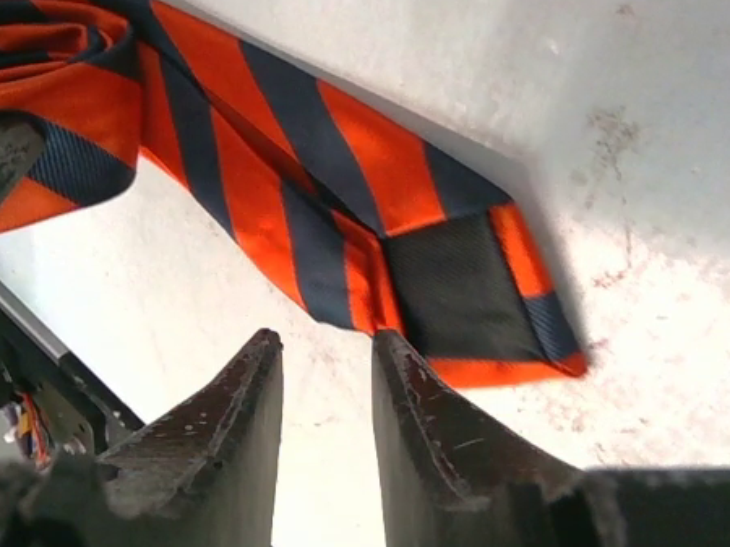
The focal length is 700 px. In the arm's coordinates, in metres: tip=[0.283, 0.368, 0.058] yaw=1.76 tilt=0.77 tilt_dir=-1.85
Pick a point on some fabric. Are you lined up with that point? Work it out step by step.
Fabric: at (390, 241)
Where the gripper would land if lowered vertically: (433, 261)
Offset right in the image ≈ -0.013 m
Offset up in the image ≈ 0.001 m
Image right, in the arm's axes = (cos(yaw), sin(yaw)) = (cos(1.76), sin(1.76)) = (-0.188, 0.982)
Image up, in the arm's axes = (-sin(yaw), cos(yaw)) = (-0.982, -0.188)
Move = offset right · image right + offset up · image up = -0.013 · (-0.188, 0.982) + 0.001 · (-0.982, -0.188) = (0.001, -0.013) m
Goal = tip + move = (0.283, 0.368) + (0.001, -0.013) = (0.284, 0.355) m
Length of the move = √(0.001² + (-0.013)²) = 0.013 m
Lined up (within 0.02 m)? 0.013 < 0.02, so yes
